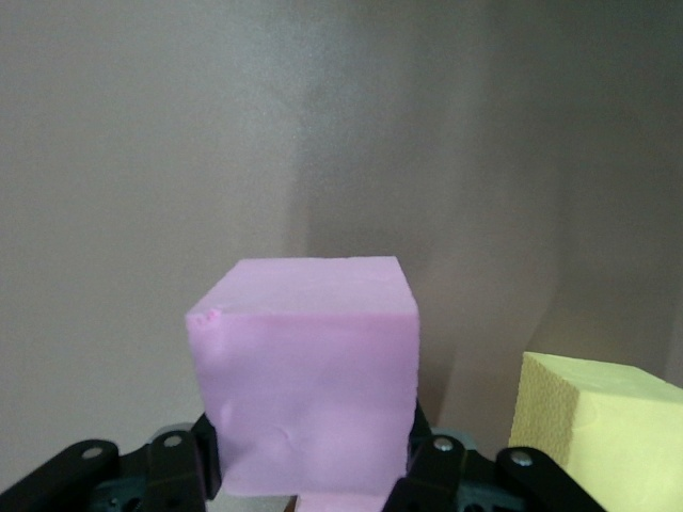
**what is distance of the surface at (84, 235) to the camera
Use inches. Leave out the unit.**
9.1

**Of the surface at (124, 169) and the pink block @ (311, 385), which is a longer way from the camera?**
surface at (124, 169)

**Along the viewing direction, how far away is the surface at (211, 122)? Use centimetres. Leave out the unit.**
22.5

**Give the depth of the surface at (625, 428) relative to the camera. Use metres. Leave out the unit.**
0.174

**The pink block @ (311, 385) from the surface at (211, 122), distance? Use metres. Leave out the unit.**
0.169

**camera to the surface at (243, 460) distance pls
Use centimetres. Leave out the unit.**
12.2

